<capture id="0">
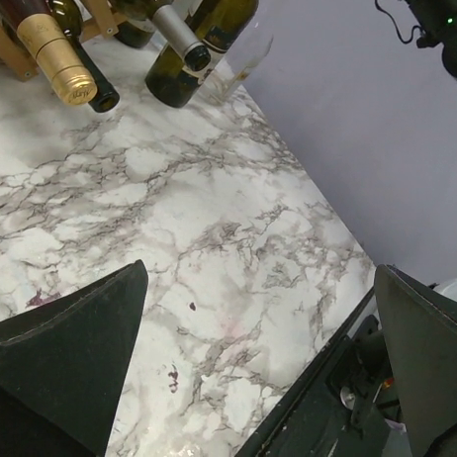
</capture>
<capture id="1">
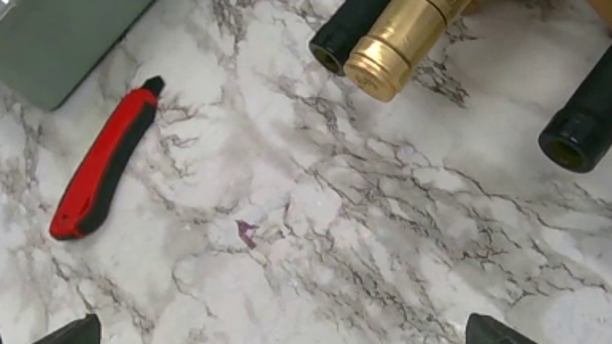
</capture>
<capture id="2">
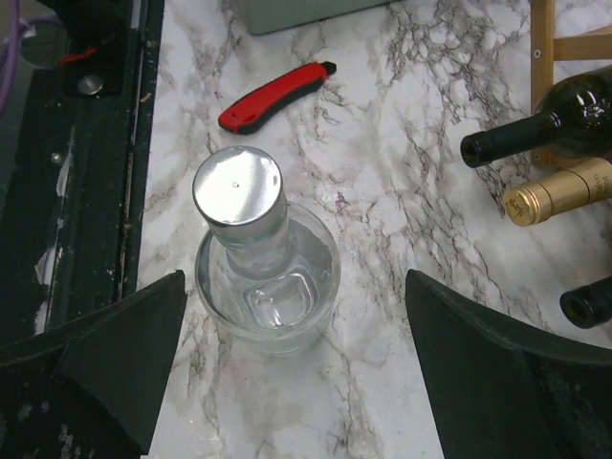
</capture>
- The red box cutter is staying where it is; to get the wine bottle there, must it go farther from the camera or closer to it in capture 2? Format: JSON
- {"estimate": "farther"}
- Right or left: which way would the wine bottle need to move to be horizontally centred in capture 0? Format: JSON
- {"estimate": "right"}
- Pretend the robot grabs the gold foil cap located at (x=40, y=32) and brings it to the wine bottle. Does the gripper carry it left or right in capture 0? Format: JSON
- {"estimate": "right"}
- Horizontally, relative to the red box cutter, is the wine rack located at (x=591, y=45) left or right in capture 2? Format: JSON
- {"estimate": "right"}
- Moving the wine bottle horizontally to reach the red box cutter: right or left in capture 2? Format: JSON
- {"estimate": "left"}
